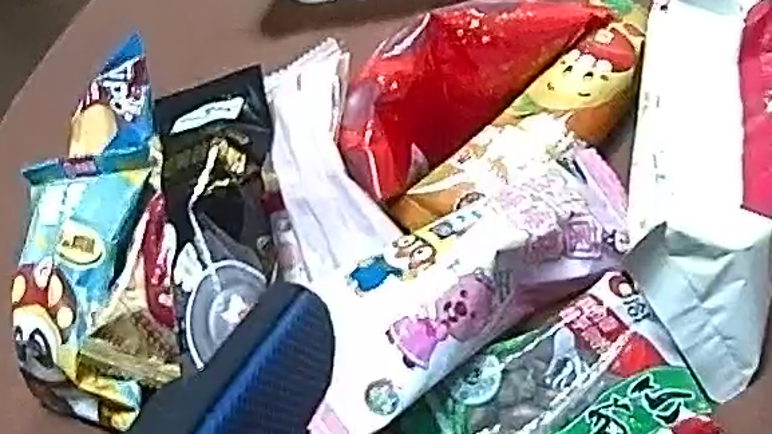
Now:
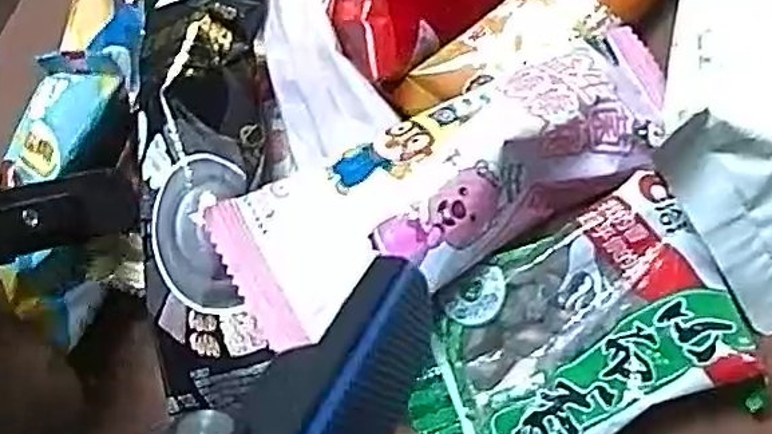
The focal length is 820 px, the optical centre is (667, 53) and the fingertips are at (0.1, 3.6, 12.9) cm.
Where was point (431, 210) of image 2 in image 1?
[438, 310]
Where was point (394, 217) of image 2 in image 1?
[406, 316]
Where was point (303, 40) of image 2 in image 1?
[312, 164]
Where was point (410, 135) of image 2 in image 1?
[414, 247]
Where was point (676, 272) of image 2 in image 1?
[643, 354]
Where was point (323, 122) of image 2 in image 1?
[333, 235]
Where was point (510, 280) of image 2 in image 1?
[504, 366]
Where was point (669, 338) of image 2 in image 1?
[641, 406]
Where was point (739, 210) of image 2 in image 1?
[693, 302]
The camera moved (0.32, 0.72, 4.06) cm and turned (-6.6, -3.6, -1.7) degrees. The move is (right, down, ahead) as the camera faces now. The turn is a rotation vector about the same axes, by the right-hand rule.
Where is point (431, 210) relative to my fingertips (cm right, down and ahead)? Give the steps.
Same point in image 1: (438, 310)
Lens distortion: too large to triangulate
Estimated depth ~ 17.4 cm
Right of the camera ~ -5.2 cm
Down from the camera ~ 3.5 cm
From the fingertips = (right, down, depth) - fingertips = (-5.2, 3.5, 17.4) - (0.1, 3.6, 12.9) = (-5.3, -0.1, 4.5) cm
Would the fingertips close on that exact spot? no
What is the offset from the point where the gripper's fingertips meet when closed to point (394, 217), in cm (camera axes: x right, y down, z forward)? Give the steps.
Same point in image 1: (406, 316)
Lens distortion: too large to triangulate
Estimated depth ~ 17.3 cm
Right of the camera ~ -6.1 cm
Down from the camera ~ 3.7 cm
From the fingertips = (right, down, depth) - fingertips = (-6.1, 3.7, 17.3) - (0.1, 3.6, 12.9) = (-6.2, 0.1, 4.4) cm
Would the fingertips close on that exact spot? no
